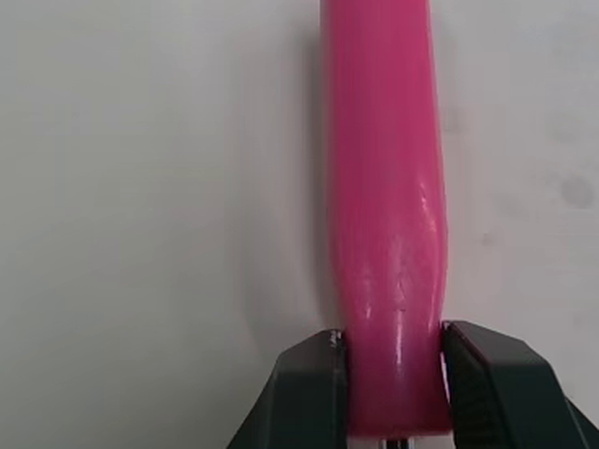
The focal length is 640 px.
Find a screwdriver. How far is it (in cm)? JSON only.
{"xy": [387, 138], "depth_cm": 10.1}
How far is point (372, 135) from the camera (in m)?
0.101
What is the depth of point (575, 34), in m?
0.137
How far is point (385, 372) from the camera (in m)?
0.093
